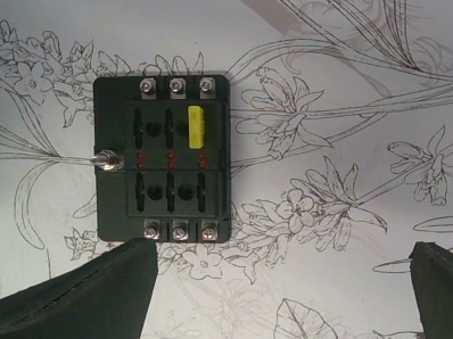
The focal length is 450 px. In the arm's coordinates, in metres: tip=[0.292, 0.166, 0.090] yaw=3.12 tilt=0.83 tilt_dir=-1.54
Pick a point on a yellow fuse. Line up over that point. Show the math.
Yellow fuse: at (197, 125)
Where the gripper would land: (290, 224)
Offset right in the picture ≈ -0.040 m
Offset up in the picture ≈ 0.047 m
Picture right, in the arm's axes = (cos(yaw), sin(yaw)) = (cos(3.12), sin(3.12)) = (-1.000, 0.022)
Picture up, in the arm's axes = (-sin(yaw), cos(yaw)) = (-0.022, -1.000)
Move = offset right × picture right + offset up × picture up = -0.040 × (-1.000, 0.022) + 0.047 × (-0.022, -1.000) = (0.039, -0.048) m
New position = tip + move = (0.292, 0.166) + (0.039, -0.048) = (0.331, 0.118) m
Distance to move = √(0.039² + (-0.048)²) = 0.062 m
Already lined up (within 0.02 m)? 0.062 ≥ 0.02, so no
